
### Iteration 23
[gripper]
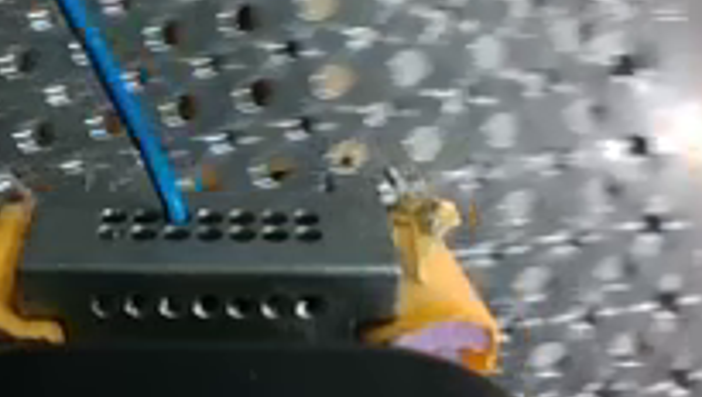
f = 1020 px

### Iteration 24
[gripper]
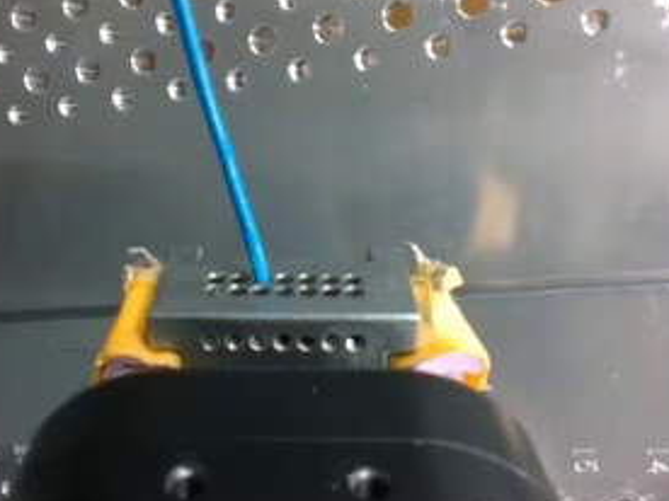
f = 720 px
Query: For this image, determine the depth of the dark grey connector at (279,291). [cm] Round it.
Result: About 12 centimetres from the camera.
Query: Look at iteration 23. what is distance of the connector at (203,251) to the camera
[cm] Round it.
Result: 12 centimetres or so.
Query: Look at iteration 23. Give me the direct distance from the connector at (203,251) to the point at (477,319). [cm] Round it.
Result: approx 3 centimetres
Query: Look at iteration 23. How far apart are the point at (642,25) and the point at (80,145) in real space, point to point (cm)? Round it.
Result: 14 centimetres
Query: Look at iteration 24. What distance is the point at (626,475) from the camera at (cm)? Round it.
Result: Maybe 22 centimetres.
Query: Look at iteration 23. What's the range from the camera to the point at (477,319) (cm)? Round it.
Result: About 12 centimetres.
